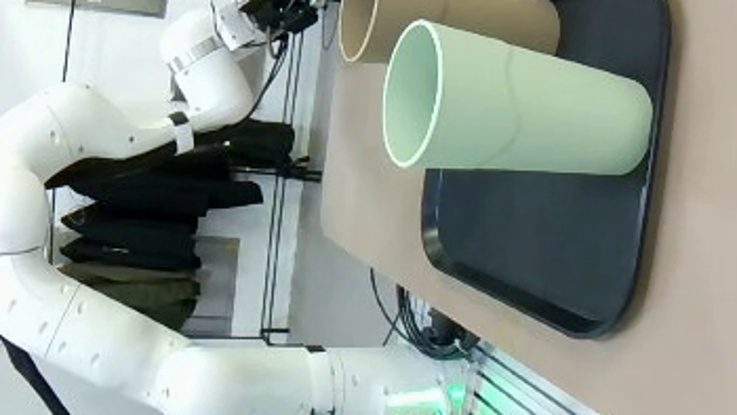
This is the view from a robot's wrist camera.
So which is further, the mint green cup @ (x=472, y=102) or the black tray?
The black tray.
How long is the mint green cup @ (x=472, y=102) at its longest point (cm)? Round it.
17 centimetres.
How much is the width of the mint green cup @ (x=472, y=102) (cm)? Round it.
7 centimetres.
